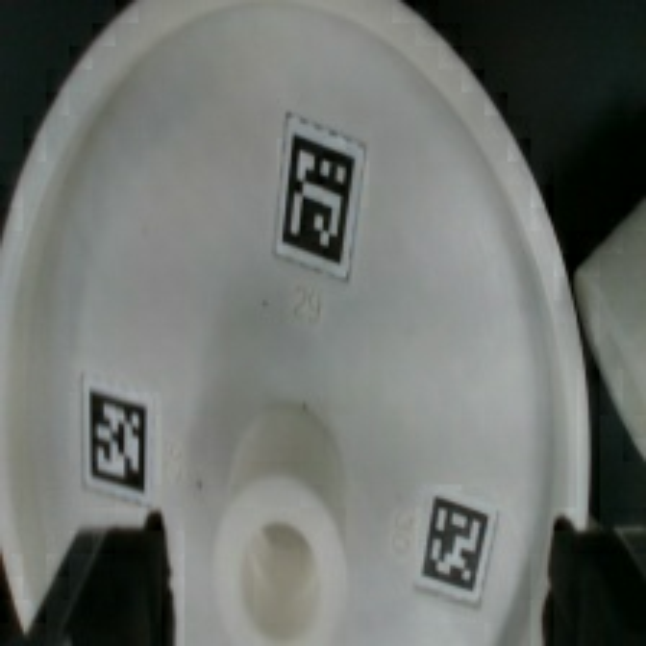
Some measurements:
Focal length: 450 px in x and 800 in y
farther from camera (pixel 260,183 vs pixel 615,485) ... pixel 615,485
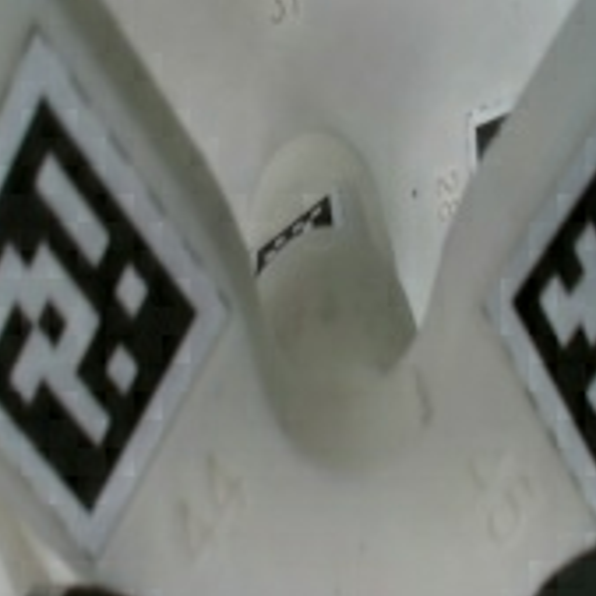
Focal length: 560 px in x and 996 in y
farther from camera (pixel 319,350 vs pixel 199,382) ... pixel 319,350
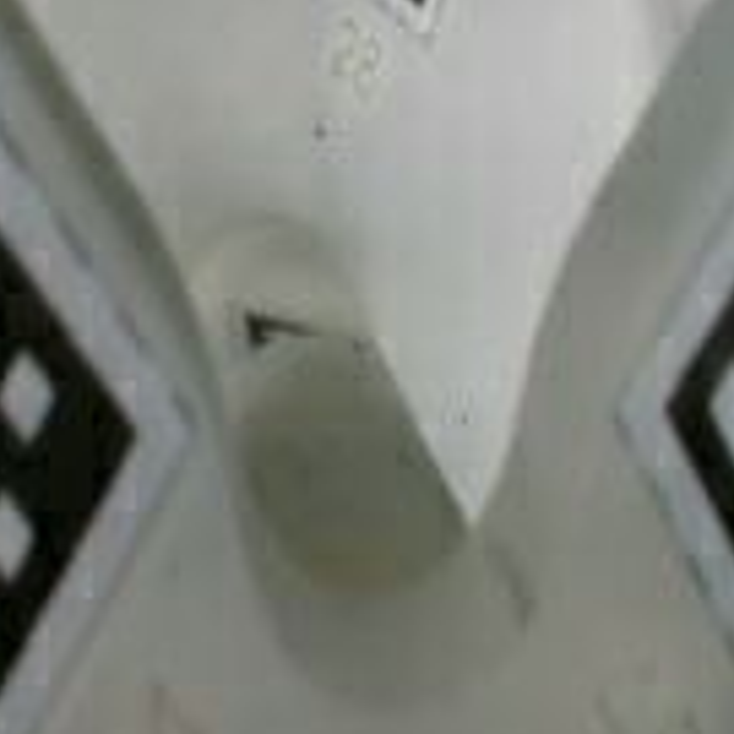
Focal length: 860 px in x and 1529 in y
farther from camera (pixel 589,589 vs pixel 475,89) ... pixel 475,89
